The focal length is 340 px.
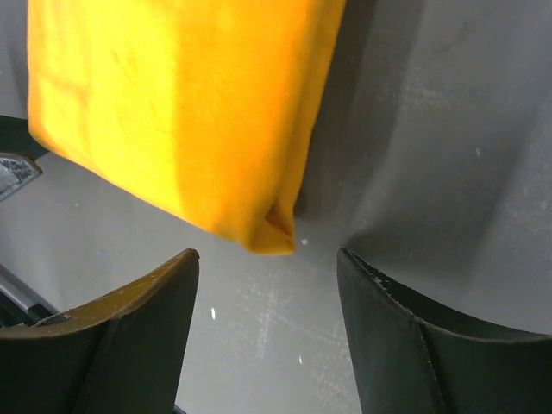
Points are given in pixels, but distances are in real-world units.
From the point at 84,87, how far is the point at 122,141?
35mm

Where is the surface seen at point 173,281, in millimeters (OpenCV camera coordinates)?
(-33, 23, 109)

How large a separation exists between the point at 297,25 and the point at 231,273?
13.6cm

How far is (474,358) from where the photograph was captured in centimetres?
5.0

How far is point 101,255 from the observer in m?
0.264

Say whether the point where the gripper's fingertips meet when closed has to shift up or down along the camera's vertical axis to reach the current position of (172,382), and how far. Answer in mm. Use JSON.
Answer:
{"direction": "down", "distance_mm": 36}

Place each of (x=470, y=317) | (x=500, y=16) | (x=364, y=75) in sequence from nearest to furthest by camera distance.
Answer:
(x=470, y=317), (x=500, y=16), (x=364, y=75)

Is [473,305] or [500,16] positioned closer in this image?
[500,16]

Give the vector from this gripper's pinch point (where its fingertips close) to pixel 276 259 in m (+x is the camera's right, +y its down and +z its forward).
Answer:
(0.004, 0.005, 0.023)

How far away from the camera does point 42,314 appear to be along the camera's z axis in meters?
0.367

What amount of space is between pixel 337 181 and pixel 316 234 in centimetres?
2.7

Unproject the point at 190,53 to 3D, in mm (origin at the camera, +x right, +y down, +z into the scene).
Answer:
(-28, -51, 109)

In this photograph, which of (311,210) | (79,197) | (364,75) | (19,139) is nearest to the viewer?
(364,75)

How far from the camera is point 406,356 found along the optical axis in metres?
0.074

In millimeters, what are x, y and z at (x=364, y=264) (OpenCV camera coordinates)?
(32, 20, 122)

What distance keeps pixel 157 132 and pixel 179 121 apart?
0.013 m

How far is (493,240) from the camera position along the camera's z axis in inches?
4.63

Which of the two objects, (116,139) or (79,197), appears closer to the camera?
(116,139)

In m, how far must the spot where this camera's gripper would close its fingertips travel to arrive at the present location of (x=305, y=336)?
0.058

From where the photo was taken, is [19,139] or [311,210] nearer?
[311,210]

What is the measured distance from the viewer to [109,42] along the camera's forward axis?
12.9 centimetres

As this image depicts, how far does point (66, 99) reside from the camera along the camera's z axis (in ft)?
0.531

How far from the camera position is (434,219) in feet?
0.413

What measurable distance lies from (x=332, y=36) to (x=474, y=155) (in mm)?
64

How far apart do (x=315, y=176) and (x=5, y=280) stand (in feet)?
1.447

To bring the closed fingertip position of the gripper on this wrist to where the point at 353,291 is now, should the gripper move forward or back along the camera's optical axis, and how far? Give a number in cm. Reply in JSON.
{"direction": "back", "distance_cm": 2.8}

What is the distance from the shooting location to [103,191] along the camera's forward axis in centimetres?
23.5
